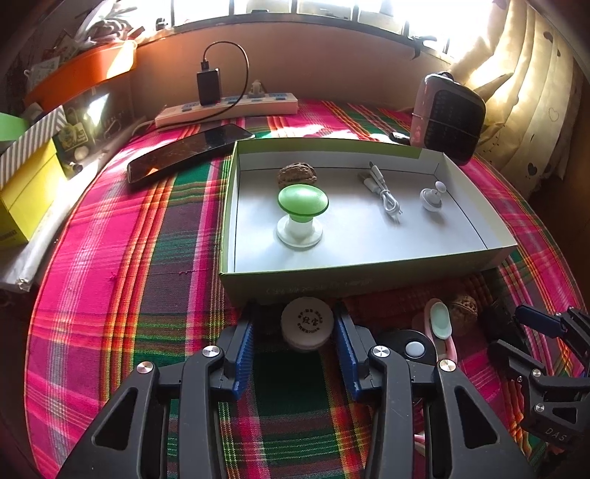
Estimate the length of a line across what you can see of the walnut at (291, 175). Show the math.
Actual size ≈ 3.1 cm
Endpoints: (277, 177), (315, 172)
Size in pixels = √((315 - 277)² + (177 - 172)²) = 38 px
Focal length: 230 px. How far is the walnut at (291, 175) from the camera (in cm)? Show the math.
Distance from the camera = focal length × actual size / size in pixels = 230 × 3.1 / 38 = 18.8 cm
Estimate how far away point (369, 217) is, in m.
0.181
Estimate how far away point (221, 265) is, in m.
0.101
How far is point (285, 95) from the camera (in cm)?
35.0
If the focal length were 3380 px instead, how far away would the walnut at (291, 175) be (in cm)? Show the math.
Distance from the camera = focal length × actual size / size in pixels = 3380 × 3.1 / 38 = 275.7 cm
